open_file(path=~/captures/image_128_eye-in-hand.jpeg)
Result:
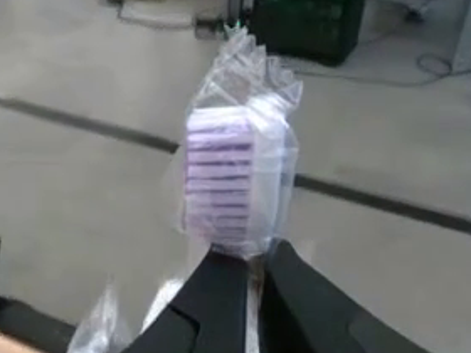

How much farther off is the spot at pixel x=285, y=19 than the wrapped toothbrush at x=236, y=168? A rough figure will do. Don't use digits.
Two hundred fifty-two centimetres.

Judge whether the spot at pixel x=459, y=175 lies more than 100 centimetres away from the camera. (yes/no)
Yes.

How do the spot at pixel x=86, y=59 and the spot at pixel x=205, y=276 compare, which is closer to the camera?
The spot at pixel x=205, y=276.

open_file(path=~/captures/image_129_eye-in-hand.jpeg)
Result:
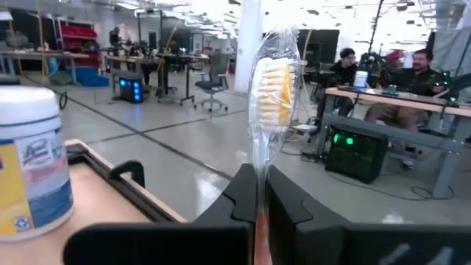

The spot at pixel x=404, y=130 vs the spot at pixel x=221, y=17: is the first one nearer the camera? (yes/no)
Yes.

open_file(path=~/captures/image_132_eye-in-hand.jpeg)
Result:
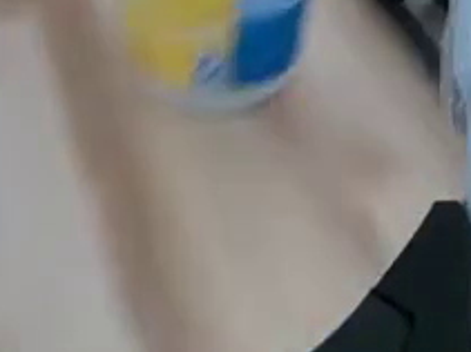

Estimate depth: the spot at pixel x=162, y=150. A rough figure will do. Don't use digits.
Forty-one centimetres.

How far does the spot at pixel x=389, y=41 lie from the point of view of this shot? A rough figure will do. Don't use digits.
Fifty centimetres.

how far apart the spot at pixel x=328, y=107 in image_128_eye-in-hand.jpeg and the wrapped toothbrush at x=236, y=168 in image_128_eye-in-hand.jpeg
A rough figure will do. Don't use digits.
Two hundred thirty centimetres.

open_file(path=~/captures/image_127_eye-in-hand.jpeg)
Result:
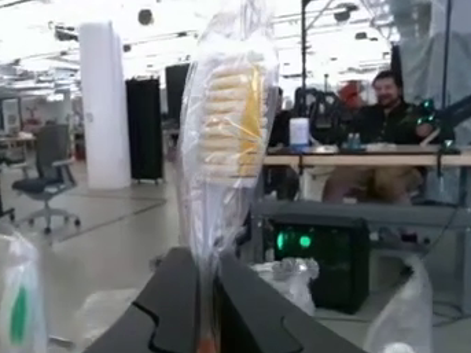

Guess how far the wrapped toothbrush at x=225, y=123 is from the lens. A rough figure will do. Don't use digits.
Eleven centimetres.

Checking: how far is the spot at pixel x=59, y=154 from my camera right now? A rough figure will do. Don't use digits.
Four hundred thirty-four centimetres.

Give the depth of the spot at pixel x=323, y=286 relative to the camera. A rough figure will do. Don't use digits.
Two hundred sixty centimetres.

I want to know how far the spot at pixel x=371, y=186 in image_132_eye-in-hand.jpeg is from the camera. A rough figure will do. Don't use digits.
Forty centimetres.

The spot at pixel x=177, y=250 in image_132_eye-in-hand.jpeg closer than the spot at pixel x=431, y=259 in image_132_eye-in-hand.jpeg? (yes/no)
No.

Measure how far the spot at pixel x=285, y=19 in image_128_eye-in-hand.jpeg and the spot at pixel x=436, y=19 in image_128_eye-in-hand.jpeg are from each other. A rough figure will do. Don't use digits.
One hundred nine centimetres.

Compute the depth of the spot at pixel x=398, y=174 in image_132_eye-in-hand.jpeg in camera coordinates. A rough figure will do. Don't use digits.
Forty-one centimetres.

